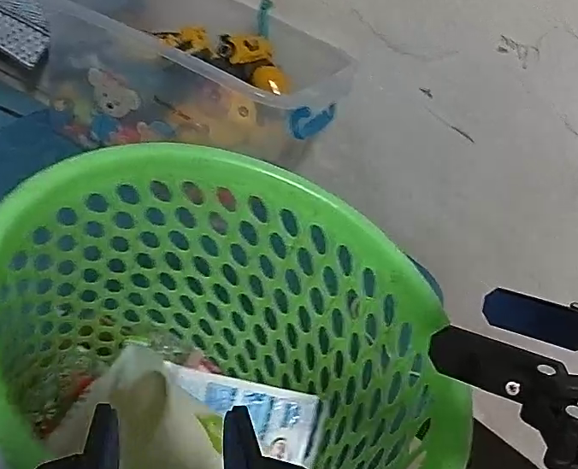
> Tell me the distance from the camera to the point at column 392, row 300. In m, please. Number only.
0.344
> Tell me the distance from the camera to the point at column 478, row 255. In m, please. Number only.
0.905
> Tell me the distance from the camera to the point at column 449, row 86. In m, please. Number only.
0.813
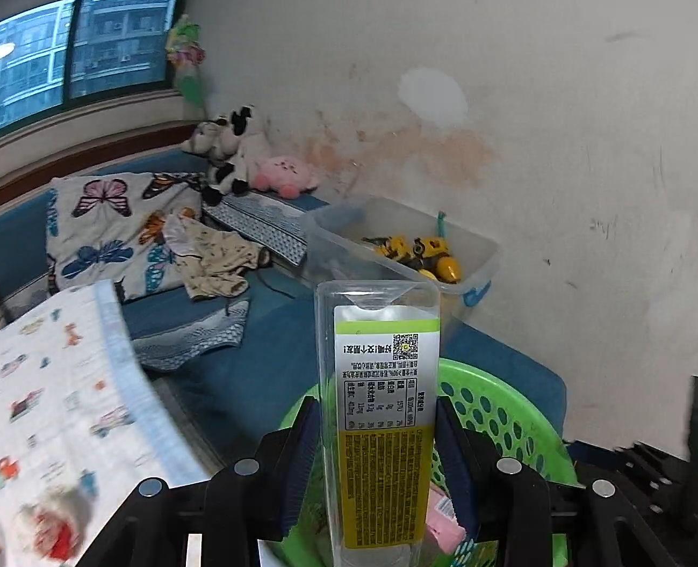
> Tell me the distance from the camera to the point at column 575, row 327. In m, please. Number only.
0.709
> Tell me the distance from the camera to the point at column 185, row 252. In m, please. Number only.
0.944
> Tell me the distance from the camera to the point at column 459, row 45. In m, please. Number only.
0.656
